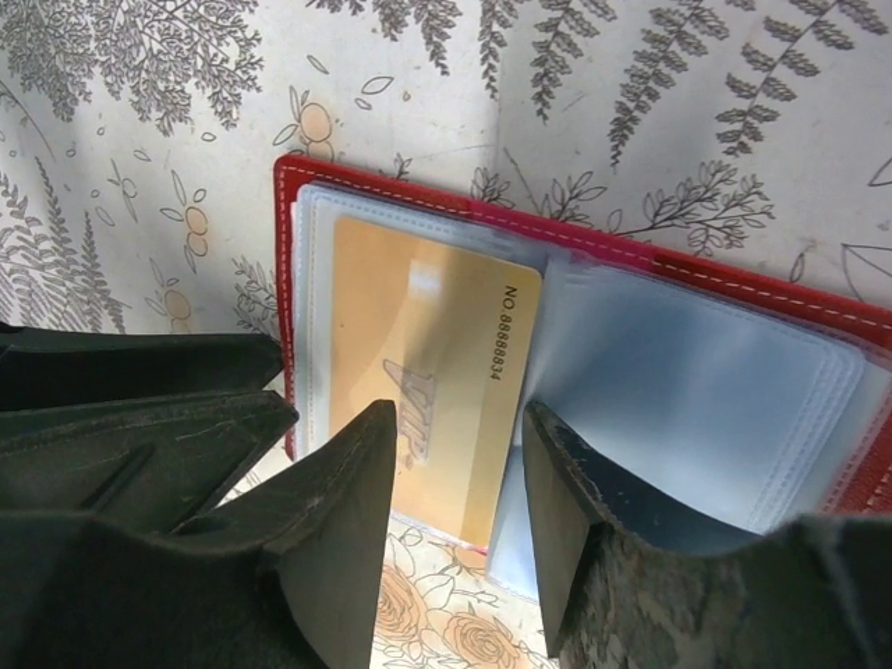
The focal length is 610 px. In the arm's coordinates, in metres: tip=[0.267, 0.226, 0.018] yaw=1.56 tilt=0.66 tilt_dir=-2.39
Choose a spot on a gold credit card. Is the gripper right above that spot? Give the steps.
Gold credit card: at (432, 303)
Spot straight below the gripper: (475, 399)
Error right in the image: about -0.011 m
Error up in the image: about 0.025 m
Image right, in the arm's axes = (cos(yaw), sin(yaw)) = (cos(1.56), sin(1.56)) = (0.011, 1.000)
Image up, in the arm's axes = (-sin(yaw), cos(yaw)) = (-1.000, 0.011)
Move = error right * image right + error up * image up = -0.011 * (0.011, 1.000) + 0.025 * (-1.000, 0.011) = (-0.025, -0.011) m
New position = tip + move = (0.267, 0.226) + (-0.025, -0.011) = (0.242, 0.215) m
Length of the move = sqrt((-0.025)^2 + (-0.011)^2) = 0.027 m
Lined up (within 0.02 m)? 0.027 >= 0.02, so no
